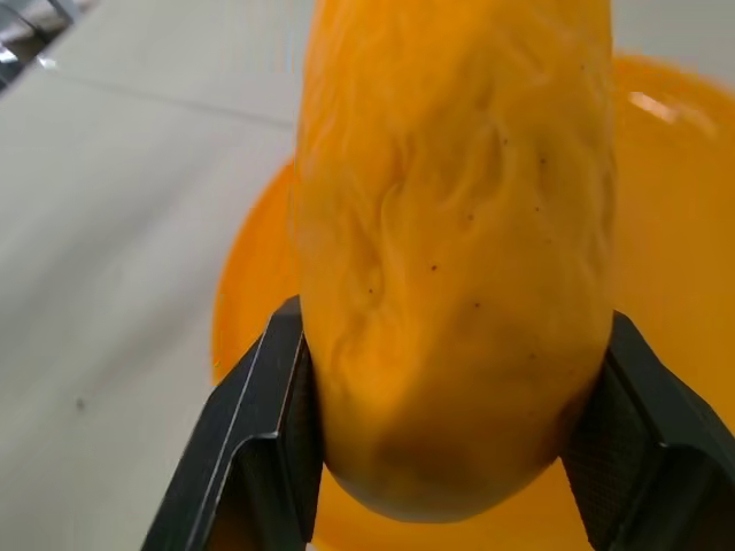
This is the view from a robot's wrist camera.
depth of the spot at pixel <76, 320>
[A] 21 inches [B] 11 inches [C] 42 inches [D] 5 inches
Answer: B
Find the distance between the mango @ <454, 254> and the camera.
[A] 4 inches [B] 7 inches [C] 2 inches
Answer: C
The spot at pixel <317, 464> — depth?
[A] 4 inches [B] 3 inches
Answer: B
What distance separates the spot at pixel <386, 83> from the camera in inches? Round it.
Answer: 2 inches
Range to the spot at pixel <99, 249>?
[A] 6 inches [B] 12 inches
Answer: B
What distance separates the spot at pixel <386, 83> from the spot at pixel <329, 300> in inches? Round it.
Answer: 1 inch
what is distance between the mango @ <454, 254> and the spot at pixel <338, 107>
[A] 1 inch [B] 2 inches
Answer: A
